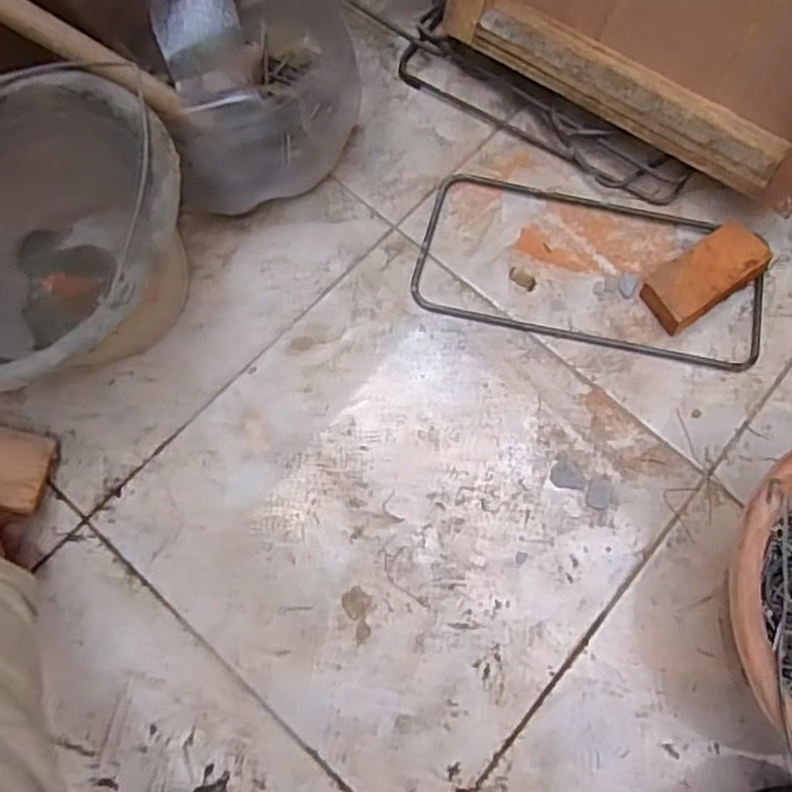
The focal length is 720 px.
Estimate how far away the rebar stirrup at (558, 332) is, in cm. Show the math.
Opposite edges: (421, 238), (763, 306)
Real size: about 36.3 cm
Size in the image = sqrt((763 - 421)^2 + (306 - 238)^2) = 349 px
Depth = focal length * real size / size in the image = 720 * 36.3 / 349 = 74.9 cm
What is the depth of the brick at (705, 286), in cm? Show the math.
Opposite edges: (651, 312), (759, 236)
Real size: about 13.3 cm
Size in the image = sqrt((759 - 651)^2 + (312 - 236)^2) = 132 px
Depth = focal length * real size / size in the image = 720 * 13.3 / 132 = 72.5 cm
